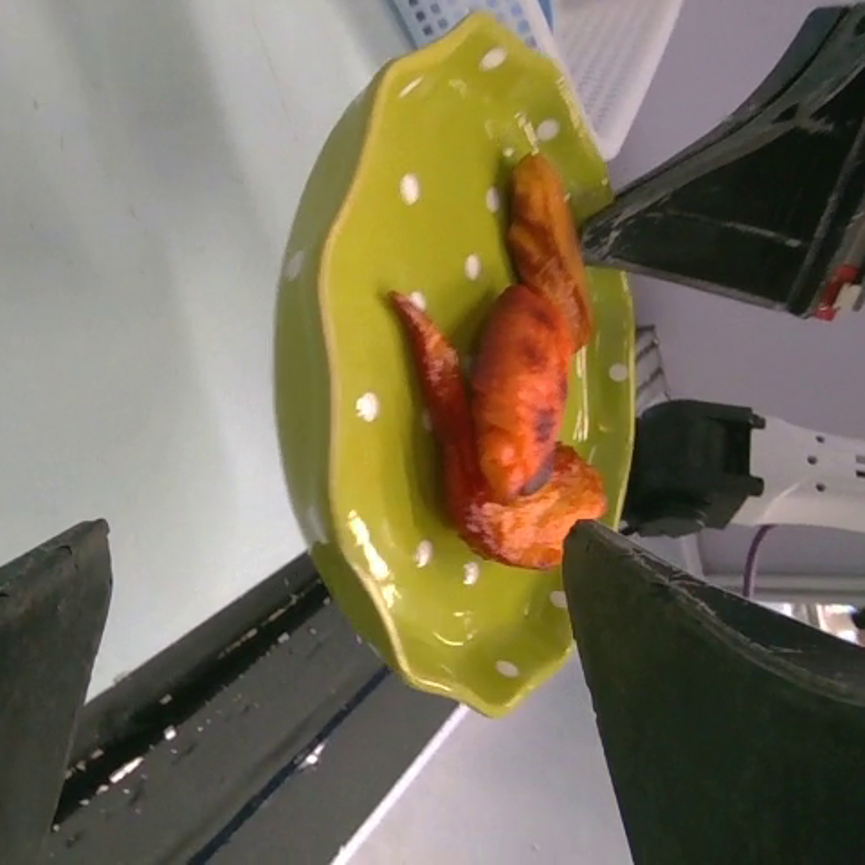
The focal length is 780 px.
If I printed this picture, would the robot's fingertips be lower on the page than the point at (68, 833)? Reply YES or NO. NO
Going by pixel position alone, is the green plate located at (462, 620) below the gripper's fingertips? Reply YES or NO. YES
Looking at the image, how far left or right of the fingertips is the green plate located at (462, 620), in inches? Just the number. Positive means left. -1.4
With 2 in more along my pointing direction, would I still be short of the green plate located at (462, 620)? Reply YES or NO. NO
